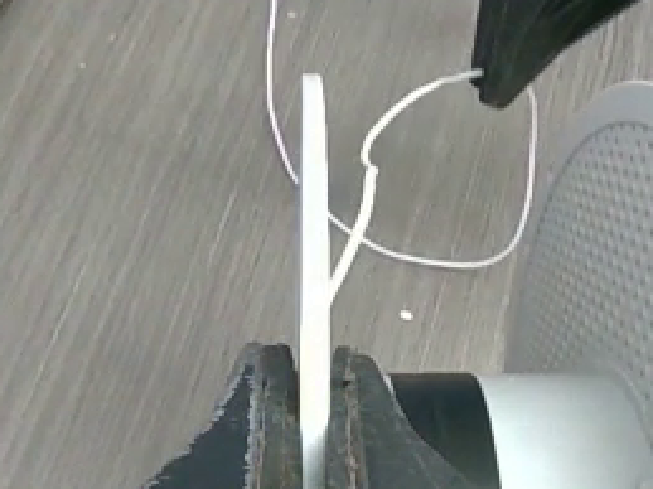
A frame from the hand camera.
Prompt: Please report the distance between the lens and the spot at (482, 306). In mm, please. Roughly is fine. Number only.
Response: 436

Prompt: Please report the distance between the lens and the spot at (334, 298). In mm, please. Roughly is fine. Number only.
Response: 436

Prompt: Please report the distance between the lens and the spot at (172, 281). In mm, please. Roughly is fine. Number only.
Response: 439

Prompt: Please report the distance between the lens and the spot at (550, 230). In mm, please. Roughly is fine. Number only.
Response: 222

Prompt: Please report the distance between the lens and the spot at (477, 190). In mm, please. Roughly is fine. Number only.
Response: 463

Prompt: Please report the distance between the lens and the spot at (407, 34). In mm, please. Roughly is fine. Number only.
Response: 503

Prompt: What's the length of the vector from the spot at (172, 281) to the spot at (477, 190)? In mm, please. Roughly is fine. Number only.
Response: 147

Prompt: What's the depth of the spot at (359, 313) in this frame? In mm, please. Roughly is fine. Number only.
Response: 434

